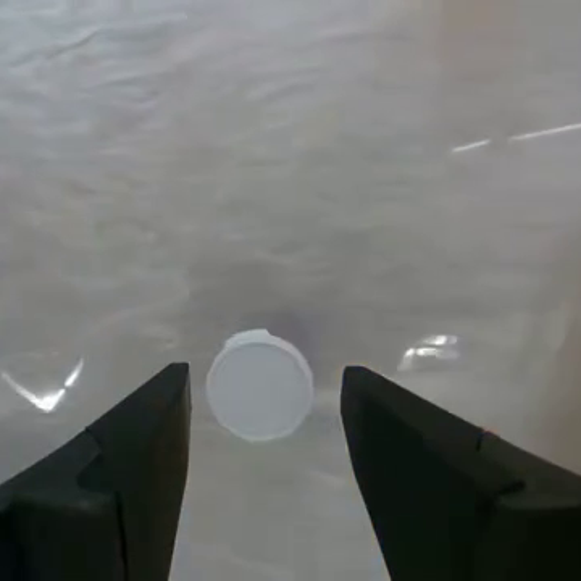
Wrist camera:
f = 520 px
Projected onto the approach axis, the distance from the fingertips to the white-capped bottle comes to 0.025 m.
